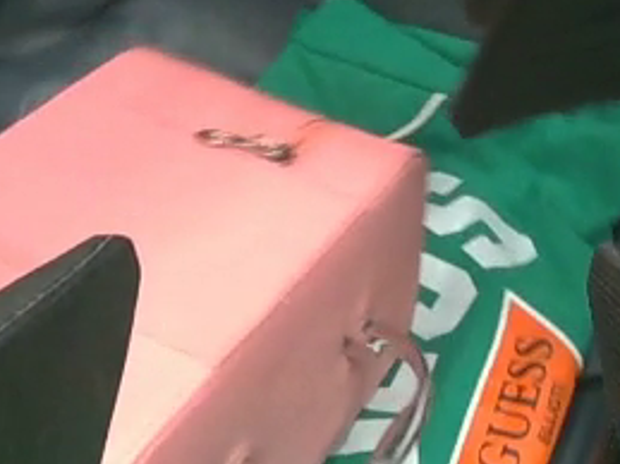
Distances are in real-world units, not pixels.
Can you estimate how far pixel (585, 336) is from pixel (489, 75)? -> 165 mm
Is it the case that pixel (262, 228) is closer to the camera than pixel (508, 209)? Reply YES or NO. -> YES
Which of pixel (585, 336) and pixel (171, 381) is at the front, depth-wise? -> pixel (171, 381)
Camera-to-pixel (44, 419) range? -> 114 mm
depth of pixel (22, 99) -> 538 mm
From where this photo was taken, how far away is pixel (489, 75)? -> 296 mm
